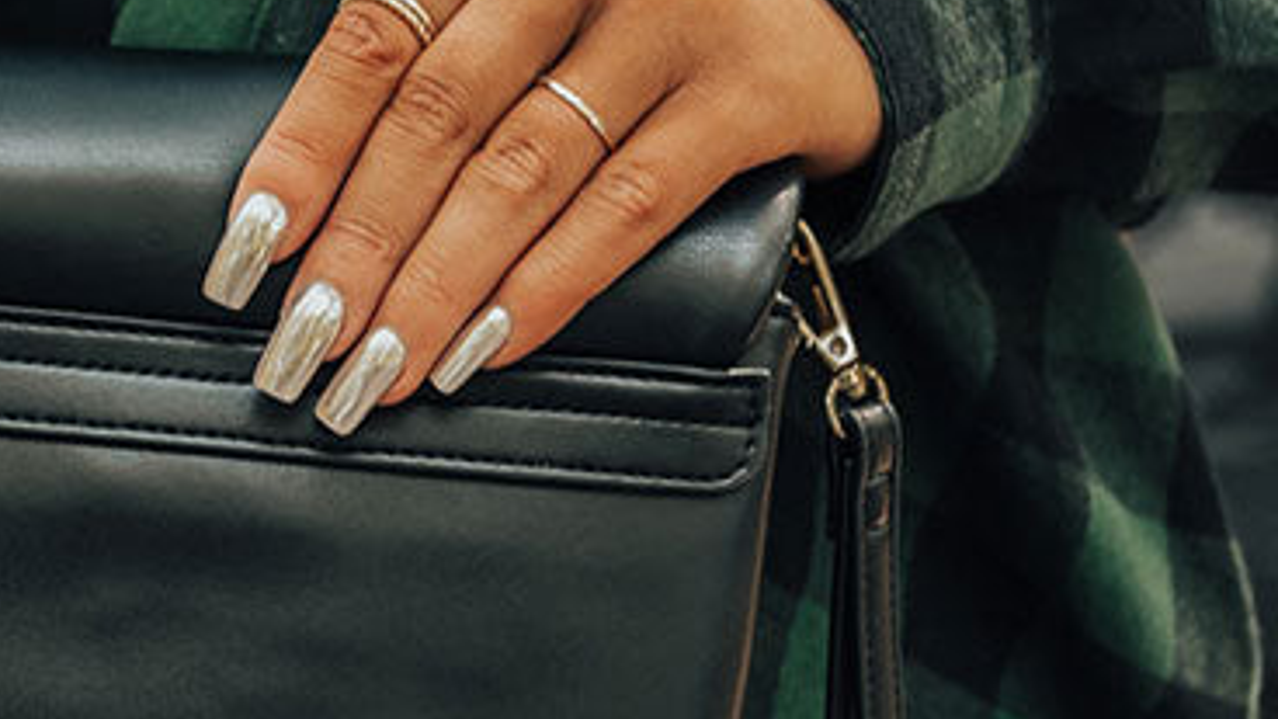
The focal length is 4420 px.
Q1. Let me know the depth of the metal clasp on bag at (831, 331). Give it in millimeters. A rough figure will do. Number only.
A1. 888

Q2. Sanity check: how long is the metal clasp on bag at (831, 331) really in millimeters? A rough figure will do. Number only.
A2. 43

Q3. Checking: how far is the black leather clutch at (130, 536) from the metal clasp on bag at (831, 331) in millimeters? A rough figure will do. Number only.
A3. 151

